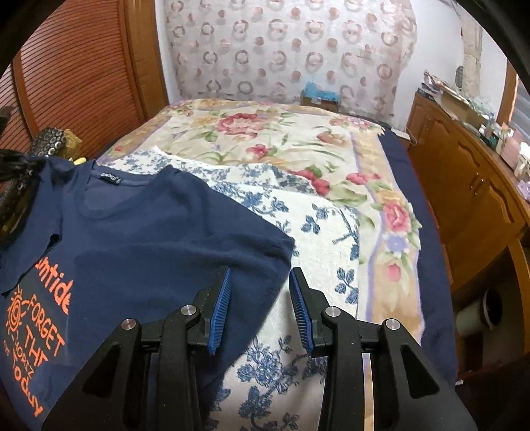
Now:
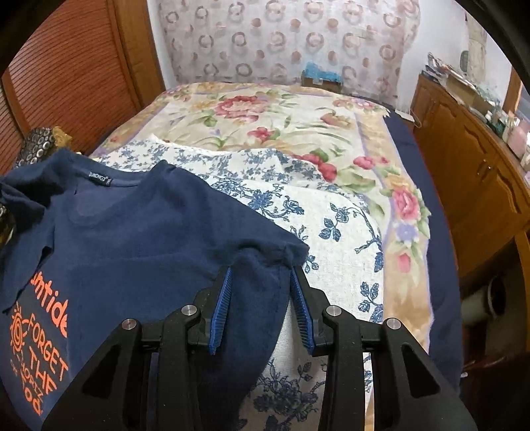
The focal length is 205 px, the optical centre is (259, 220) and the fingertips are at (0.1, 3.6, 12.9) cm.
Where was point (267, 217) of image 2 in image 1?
[256, 214]
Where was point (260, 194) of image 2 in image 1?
[251, 195]
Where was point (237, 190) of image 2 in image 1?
[232, 192]
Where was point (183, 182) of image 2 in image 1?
[187, 183]
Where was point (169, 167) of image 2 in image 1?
[175, 171]
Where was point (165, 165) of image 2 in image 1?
[171, 169]
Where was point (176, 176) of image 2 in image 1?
[181, 178]
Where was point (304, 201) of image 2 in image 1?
[290, 202]
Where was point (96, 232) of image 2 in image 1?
[105, 224]
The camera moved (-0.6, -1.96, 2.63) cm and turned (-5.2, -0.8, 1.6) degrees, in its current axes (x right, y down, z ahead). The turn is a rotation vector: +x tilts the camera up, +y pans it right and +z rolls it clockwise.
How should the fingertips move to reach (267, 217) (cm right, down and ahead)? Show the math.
Match in image 1: (256, 214)
Lens distortion: small
Corrected for the turn = (256, 214) rotated by (5.2, 0.8, -1.6) degrees = (258, 195)
Disparity in y = 195 - 217 = -22 px
Pixels from centre = 195 - 220 = -25 px
Depth = (focal length * move down - pixels from centre * move ahead) / disparity = (205 * (-1.96) - (-25) * 2.63) / (-22) = (-401.8 - (-65.75)) / (-22) = -336.05 / (-22) = 15.3 cm
Right of the camera = (x - centre x) * depth / focal length = (267 - 259) * 15.3 / 205 = 0.6 cm
Down from the camera = (y - centre y) * depth / focal length = (217 - 220) * 15.3 / 205 = -0.2 cm
From the fingertips = (right, down, depth) - fingertips = (0.6, -0.2, 15.3) - (0.1, 3.6, 12.9) = (0.5, -3.8, 2.4) cm
If I closed now, would that point be between the fingertips? no
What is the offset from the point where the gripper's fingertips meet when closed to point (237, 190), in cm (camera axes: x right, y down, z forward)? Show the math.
Match in image 1: (232, 192)
Lens distortion: small
Corrected for the turn = (232, 192) rotated by (5.2, 0.8, -1.6) degrees = (233, 174)
Disparity in y = 174 - 190 = -16 px
Pixels from centre = 174 - 220 = -46 px
Depth = (focal length * move down - pixels from centre * move ahead) / disparity = (205 * (-1.96) - (-46) * 2.63) / (-16) = (-401.8 - (-120.98)) / (-16) = -280.82 / (-16) = 17.6 cm
Right of the camera = (x - centre x) * depth / focal length = (237 - 259) * 17.6 / 205 = -1.9 cm
Down from the camera = (y - centre y) * depth / focal length = (190 - 220) * 17.6 / 205 = -2.6 cm
From the fingertips = (right, down, depth) - fingertips = (-1.9, -2.6, 17.6) - (0.1, 3.6, 12.9) = (-2.0, -6.2, 4.7) cm
If I closed now, would that point be between the fingertips? no
